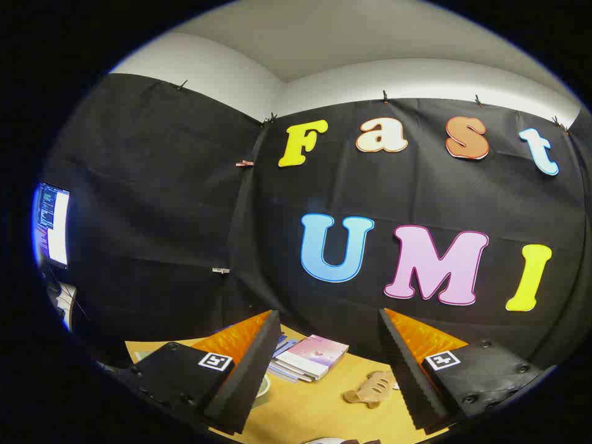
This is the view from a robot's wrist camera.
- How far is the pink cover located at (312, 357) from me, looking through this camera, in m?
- 0.493 metres.
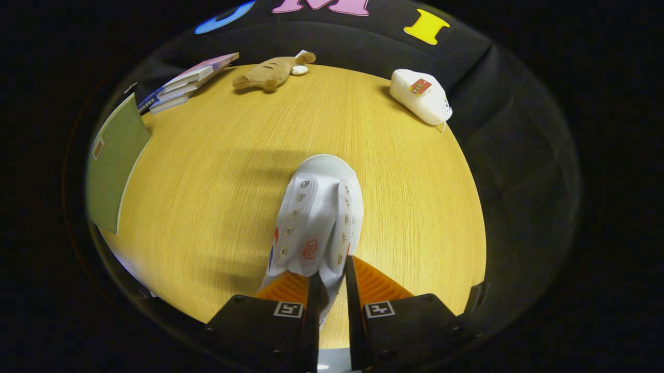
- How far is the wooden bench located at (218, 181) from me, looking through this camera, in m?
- 0.199 metres.
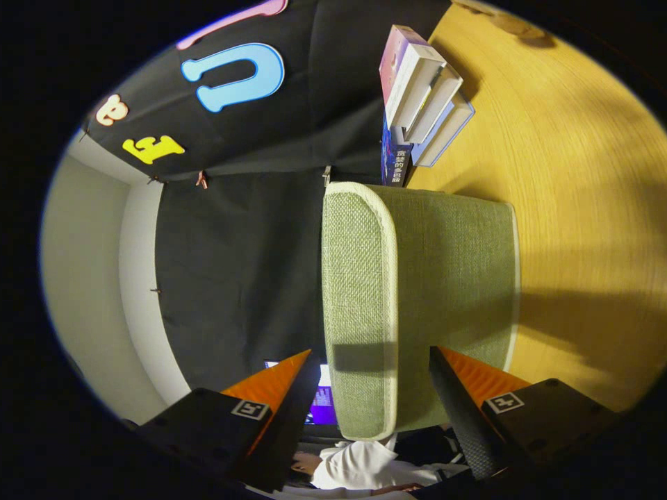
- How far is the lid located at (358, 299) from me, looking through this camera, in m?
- 0.149 metres.
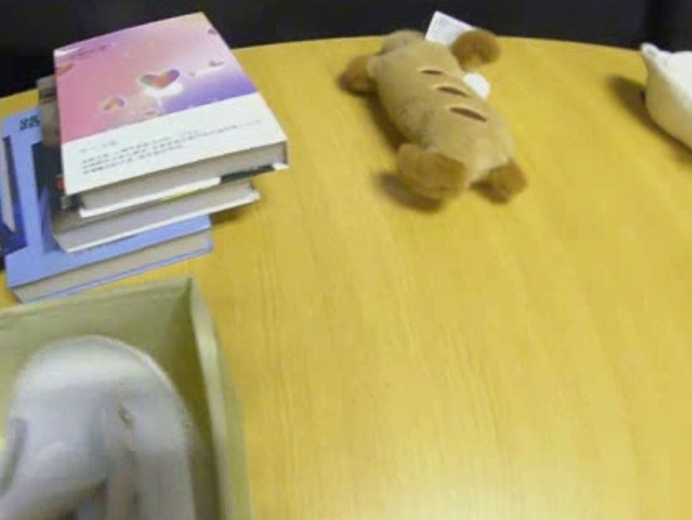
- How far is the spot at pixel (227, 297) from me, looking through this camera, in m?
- 0.394 metres.
